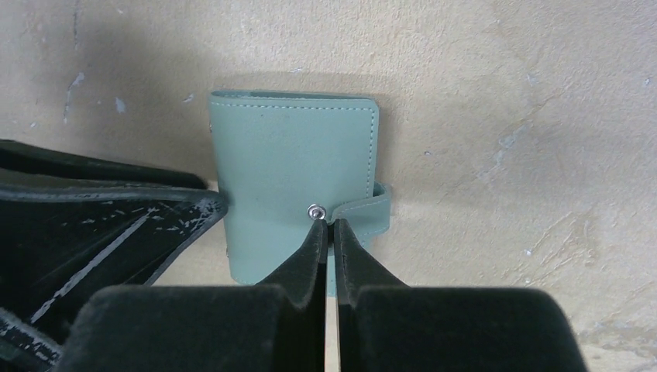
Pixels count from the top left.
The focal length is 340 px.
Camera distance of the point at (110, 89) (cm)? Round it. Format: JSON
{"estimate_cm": 16}
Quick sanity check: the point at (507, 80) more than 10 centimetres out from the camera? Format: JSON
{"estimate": true}
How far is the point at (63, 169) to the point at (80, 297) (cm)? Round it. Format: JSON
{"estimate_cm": 5}
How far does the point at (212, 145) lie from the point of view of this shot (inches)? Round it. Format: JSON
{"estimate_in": 7}
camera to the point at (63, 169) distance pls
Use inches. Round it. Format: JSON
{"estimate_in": 5}
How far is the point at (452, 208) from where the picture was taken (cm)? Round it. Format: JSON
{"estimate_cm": 17}
